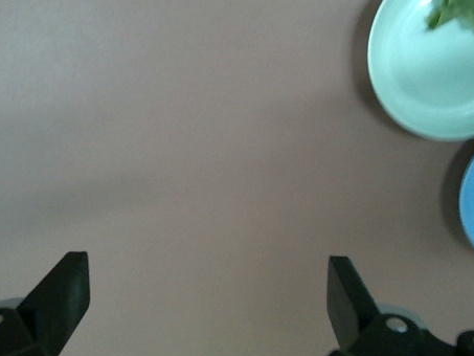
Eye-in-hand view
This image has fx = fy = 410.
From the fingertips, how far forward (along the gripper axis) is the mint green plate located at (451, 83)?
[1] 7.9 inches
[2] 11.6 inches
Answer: 2
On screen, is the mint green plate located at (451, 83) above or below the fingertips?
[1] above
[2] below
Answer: 1
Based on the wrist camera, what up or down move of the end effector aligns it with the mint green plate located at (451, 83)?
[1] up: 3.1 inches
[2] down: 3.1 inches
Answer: 1
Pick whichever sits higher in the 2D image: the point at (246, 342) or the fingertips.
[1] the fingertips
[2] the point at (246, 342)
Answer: 1
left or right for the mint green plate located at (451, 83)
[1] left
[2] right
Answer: 2
